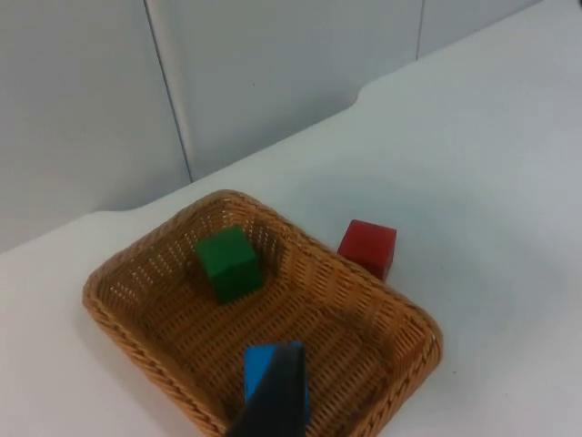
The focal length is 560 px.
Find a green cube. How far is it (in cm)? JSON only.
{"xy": [227, 264], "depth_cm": 52.7}
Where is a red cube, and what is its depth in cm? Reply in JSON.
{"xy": [367, 247], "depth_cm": 55.0}
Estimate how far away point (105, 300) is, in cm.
52.0
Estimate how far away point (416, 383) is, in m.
0.435
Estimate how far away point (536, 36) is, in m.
0.897
